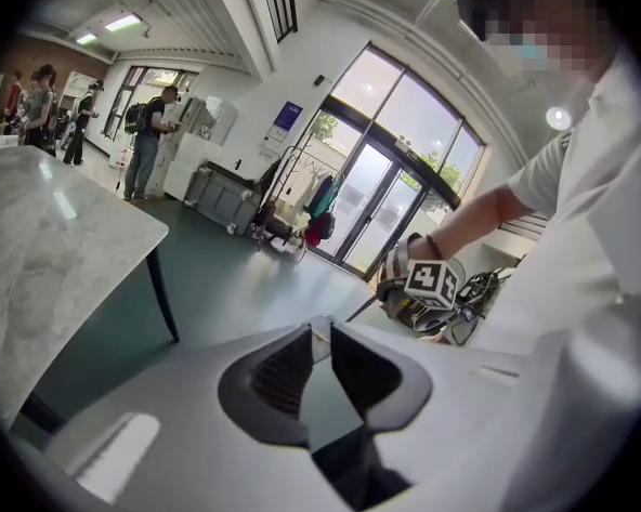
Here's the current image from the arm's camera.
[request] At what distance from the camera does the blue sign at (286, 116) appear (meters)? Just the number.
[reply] 1.981
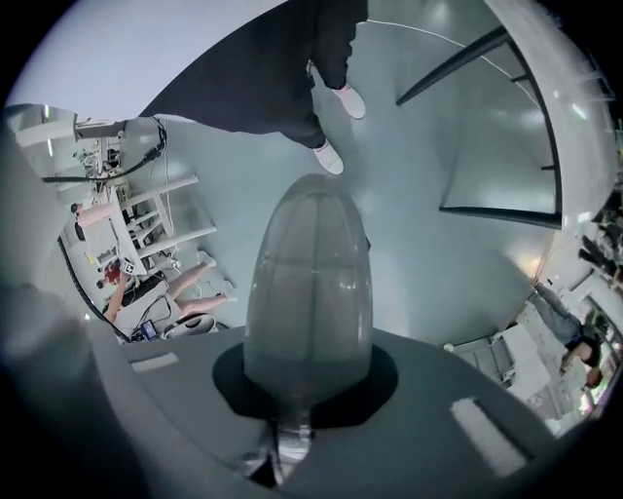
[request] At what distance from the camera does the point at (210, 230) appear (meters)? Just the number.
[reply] 1.162
